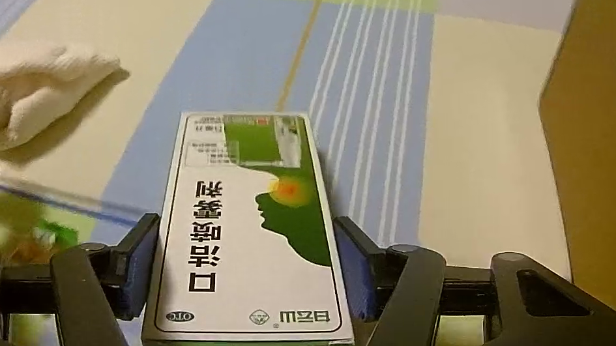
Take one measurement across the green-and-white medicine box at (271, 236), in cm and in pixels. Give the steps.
Actual size ≈ 4.6 cm
Edges: (159, 236), (334, 236)
Apparent size = 334 - 159 = 175 px
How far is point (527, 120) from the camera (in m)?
0.226
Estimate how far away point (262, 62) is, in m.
0.275
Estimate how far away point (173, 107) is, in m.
0.259
